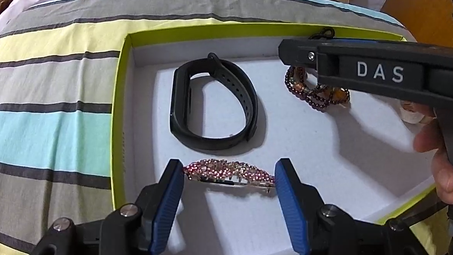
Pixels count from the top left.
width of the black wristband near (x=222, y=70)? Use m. Approximately 0.053 meters.
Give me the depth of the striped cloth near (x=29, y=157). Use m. Approximately 0.117 meters.
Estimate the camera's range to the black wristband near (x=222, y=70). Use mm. Approximately 158 millimeters.
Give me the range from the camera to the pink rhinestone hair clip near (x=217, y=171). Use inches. Approximately 4.8 inches.
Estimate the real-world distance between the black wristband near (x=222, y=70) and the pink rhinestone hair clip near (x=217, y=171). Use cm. Approximately 6.9 centimeters.
